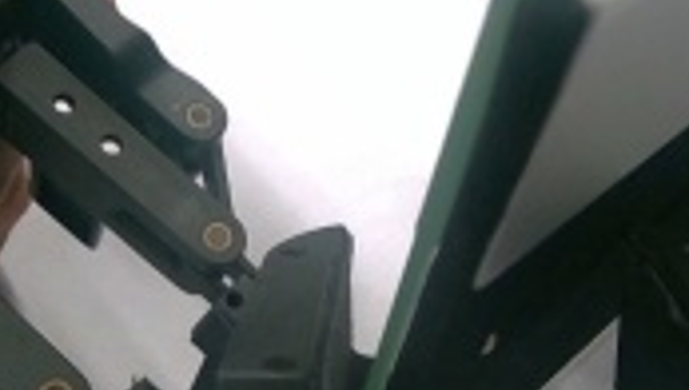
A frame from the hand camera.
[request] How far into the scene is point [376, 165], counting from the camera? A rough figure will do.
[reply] ~26 centimeters
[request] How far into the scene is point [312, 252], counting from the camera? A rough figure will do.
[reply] ~9 centimeters
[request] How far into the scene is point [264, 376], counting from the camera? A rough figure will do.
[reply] ~7 centimeters
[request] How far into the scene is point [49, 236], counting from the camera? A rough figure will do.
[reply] ~25 centimeters
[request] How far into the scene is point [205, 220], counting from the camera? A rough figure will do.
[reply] ~15 centimeters
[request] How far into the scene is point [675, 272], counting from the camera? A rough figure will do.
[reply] ~8 centimeters
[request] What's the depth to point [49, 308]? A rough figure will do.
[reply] ~23 centimeters
